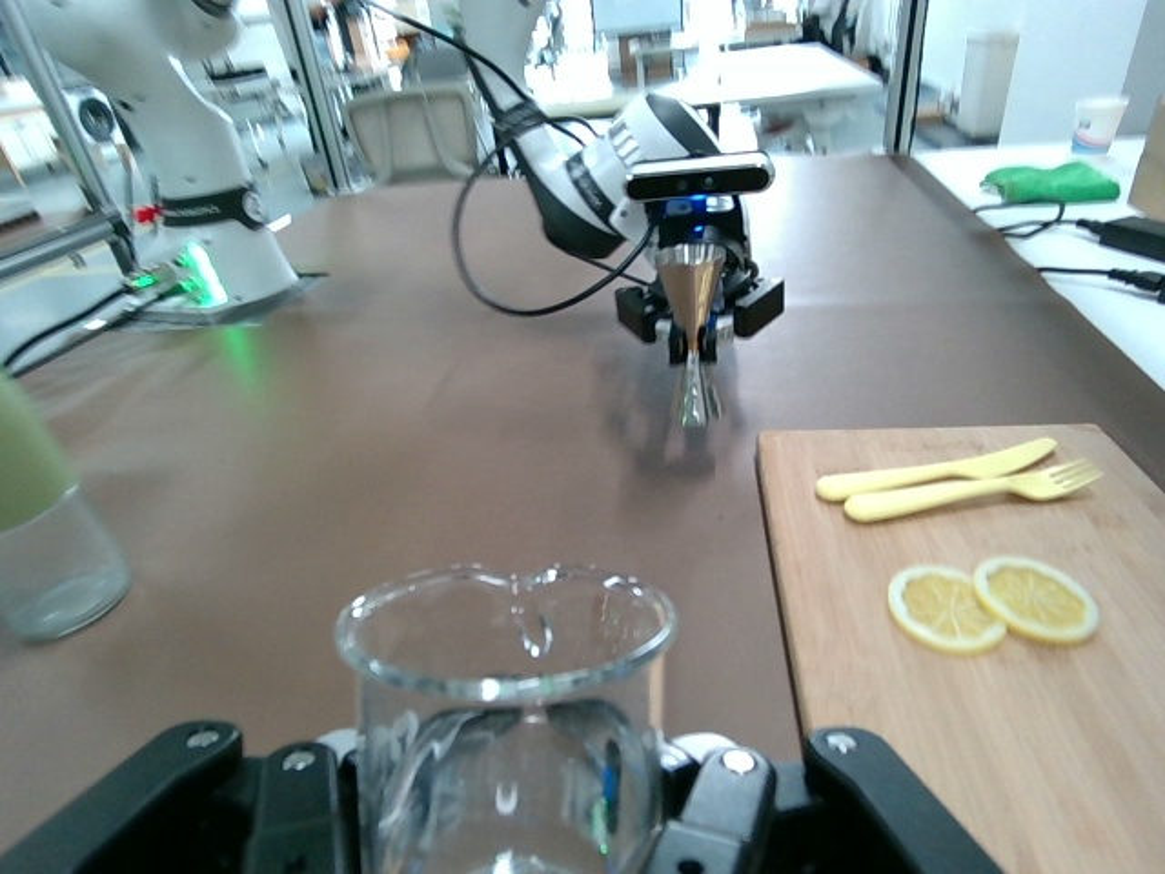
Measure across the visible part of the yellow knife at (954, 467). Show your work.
Real span ≈ 16.6 cm
Edge pixels: (816, 492), (1053, 450)
Span in pixels = √((1053 − 816)² + (492 − 450)²) = 241 px
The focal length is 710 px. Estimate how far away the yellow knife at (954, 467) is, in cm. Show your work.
Depth = focal length × real span ÷ span in pixels = 710 × 16.6 ÷ 241 = 48.9 cm
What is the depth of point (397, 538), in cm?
49.5
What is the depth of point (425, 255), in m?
1.078
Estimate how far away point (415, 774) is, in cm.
10.1
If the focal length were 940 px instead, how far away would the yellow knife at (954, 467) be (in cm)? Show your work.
Depth = focal length × real span ÷ span in pixels = 940 × 16.6 ÷ 241 = 64.7 cm
